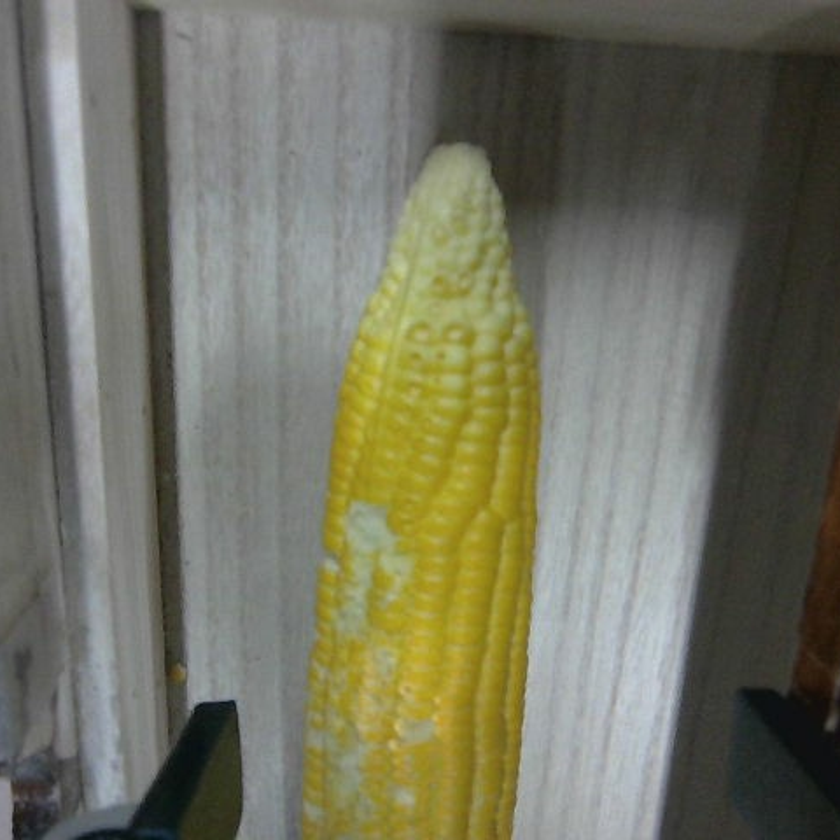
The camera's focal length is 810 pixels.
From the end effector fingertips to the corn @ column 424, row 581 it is 4.3 cm.
